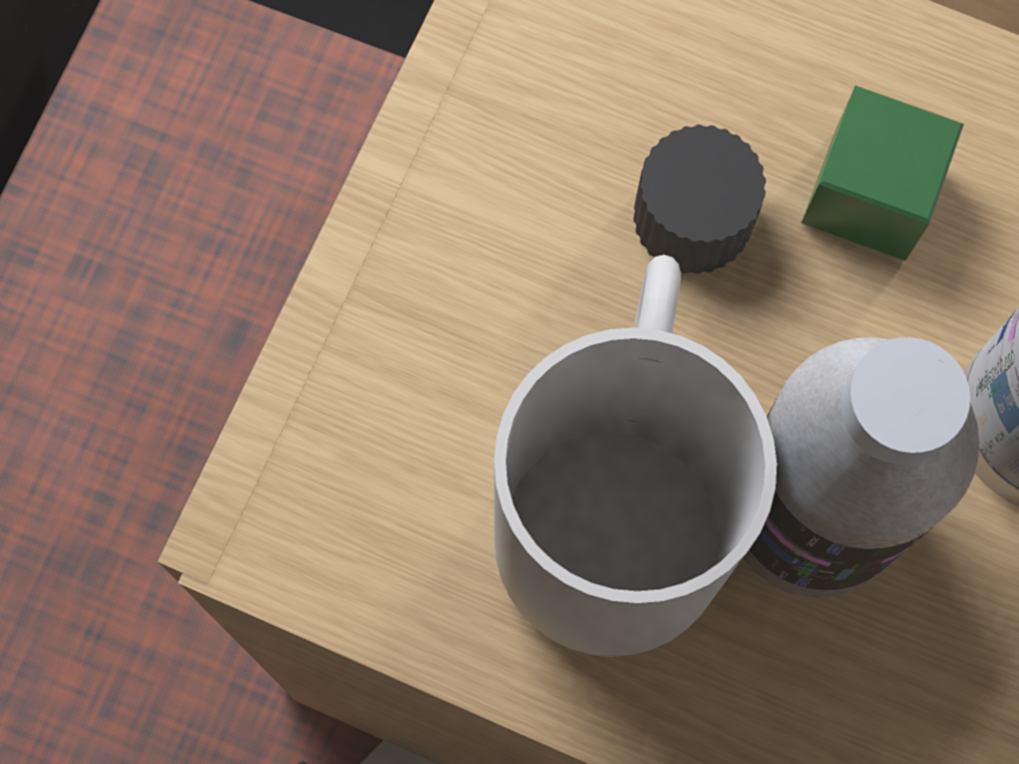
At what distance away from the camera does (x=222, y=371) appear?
3.231ft

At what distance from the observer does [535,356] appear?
610mm

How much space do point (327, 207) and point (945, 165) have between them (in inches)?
19.12

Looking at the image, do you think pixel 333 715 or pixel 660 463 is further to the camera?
pixel 333 715

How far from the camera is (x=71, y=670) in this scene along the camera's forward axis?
0.94 meters

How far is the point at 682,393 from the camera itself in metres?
0.54

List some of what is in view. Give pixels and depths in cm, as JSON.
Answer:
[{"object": "cap", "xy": [699, 198], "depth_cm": 59.3}, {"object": "mug", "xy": [629, 481], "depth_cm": 59.5}]

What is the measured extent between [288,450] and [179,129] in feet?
1.53

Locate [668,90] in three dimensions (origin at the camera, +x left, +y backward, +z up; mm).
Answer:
(-55, -637, 102)

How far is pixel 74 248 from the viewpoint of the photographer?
100.3 cm

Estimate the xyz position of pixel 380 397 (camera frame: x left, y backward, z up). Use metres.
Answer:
(0.043, -0.606, -0.005)

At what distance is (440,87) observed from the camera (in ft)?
2.09

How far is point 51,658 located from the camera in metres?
0.94

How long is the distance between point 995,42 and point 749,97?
9.0 centimetres

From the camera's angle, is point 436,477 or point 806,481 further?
point 436,477

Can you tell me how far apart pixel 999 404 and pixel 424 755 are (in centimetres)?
43.8

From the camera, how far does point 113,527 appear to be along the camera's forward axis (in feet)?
3.15

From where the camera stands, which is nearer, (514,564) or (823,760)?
(514,564)
